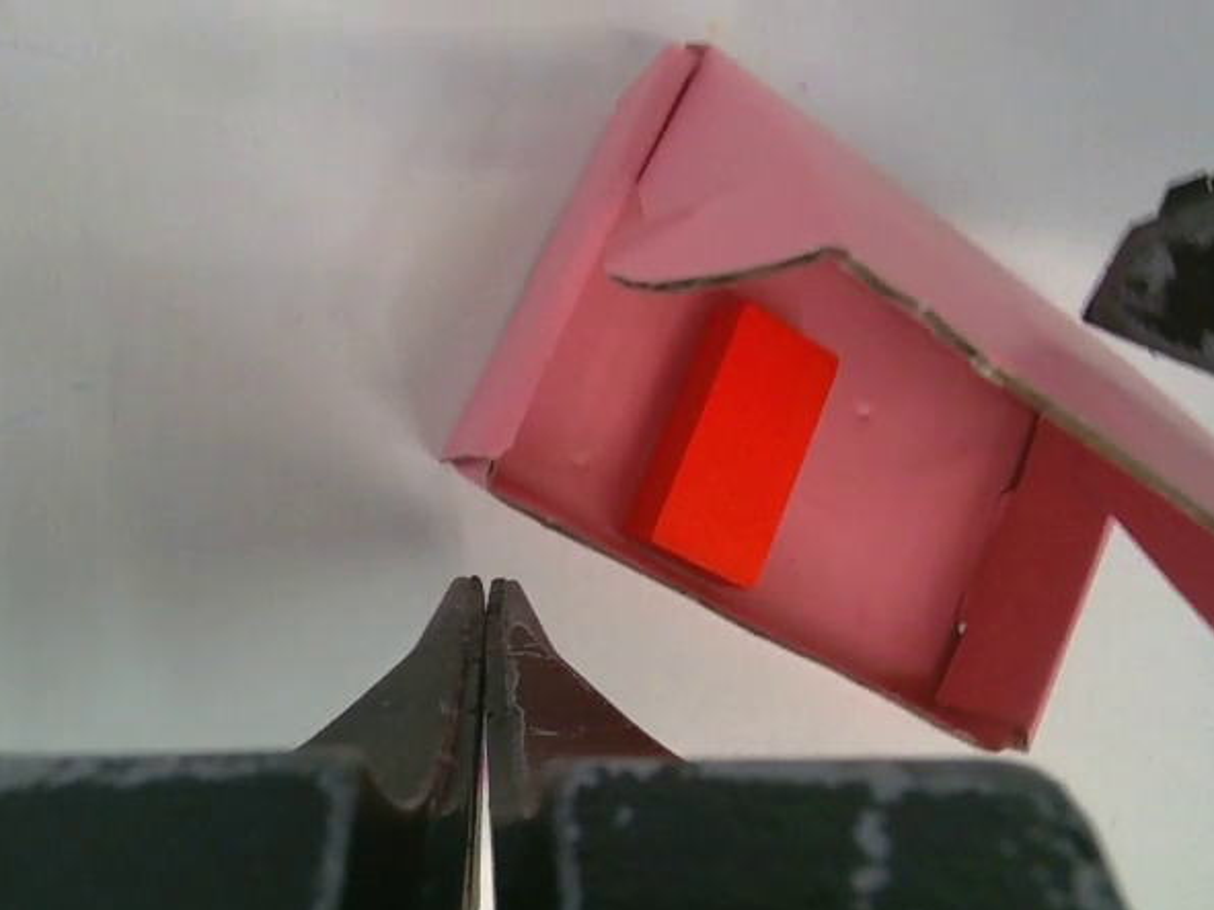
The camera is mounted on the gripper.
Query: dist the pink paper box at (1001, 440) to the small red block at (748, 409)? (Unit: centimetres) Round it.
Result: Roughly 7 cm
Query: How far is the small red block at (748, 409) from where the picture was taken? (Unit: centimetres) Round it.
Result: Roughly 17 cm
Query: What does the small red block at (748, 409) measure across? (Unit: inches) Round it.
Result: Roughly 1 in
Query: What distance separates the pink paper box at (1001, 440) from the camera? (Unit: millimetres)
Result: Roughly 190 mm
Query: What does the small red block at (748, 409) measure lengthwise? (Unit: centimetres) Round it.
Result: Roughly 5 cm
